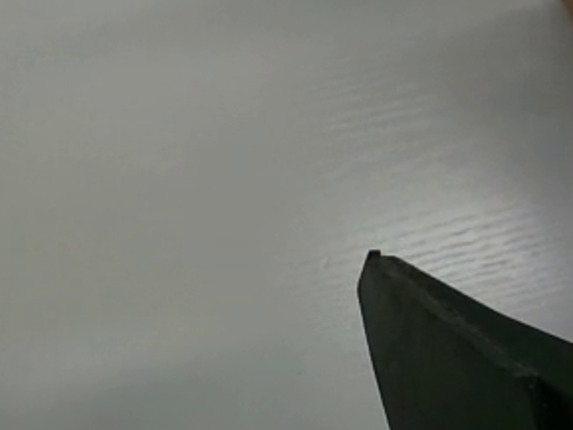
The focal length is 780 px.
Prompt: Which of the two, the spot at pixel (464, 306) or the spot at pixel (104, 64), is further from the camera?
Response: the spot at pixel (104, 64)

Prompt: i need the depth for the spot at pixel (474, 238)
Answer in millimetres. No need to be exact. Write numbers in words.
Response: three hundred ten millimetres

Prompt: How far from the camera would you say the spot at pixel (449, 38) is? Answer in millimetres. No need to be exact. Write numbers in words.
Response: three hundred twenty-three millimetres

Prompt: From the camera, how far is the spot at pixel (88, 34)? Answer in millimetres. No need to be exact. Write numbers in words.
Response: three hundred twenty-five millimetres

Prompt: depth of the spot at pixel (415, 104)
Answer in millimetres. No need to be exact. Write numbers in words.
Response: three hundred nineteen millimetres

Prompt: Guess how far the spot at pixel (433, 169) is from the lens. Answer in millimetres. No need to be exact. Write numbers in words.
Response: three hundred fourteen millimetres

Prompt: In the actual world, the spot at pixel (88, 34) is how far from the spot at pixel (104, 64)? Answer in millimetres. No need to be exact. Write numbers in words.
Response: sixteen millimetres

